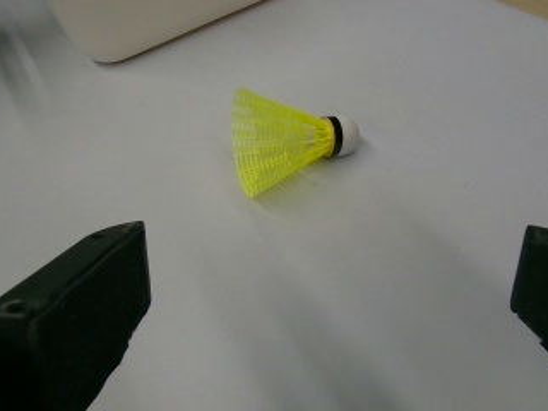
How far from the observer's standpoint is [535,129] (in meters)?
0.24

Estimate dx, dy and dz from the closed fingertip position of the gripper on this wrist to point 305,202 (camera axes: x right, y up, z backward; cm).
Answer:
(0.6, 0.8, -12.2)

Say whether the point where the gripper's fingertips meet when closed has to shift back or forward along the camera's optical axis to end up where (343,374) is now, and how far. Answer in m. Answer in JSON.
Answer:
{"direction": "forward", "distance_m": 0.060}

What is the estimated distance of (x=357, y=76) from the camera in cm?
30.4

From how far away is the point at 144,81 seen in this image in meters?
0.33

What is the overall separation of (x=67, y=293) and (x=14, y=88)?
1.221 feet

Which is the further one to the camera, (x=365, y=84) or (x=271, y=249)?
(x=365, y=84)

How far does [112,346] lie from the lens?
76 mm

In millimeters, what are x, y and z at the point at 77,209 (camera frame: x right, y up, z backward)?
(-131, -3, -255)

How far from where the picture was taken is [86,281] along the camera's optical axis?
6.9cm

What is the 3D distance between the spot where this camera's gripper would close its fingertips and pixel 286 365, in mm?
97

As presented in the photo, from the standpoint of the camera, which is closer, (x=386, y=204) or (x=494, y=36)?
(x=386, y=204)

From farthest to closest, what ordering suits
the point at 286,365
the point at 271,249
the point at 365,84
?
the point at 365,84, the point at 271,249, the point at 286,365

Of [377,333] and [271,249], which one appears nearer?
[377,333]

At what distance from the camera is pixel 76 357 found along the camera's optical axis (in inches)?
2.60

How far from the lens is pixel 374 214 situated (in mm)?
222

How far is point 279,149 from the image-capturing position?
226mm

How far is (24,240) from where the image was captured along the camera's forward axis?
0.25 meters

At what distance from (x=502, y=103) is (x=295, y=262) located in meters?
0.20

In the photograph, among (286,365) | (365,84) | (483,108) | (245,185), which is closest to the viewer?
(286,365)

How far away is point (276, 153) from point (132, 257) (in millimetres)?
153

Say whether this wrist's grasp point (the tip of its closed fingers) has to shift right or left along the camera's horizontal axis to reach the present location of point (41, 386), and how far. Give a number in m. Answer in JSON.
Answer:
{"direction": "left", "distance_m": 0.051}

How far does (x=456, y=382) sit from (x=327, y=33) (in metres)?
0.30

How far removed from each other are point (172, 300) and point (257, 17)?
0.30m

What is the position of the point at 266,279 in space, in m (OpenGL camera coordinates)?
(-0.004, -0.041, -0.206)

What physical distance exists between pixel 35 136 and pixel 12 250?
0.11 metres

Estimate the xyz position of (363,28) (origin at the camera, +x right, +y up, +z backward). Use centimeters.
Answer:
(8.5, 16.6, -34.4)
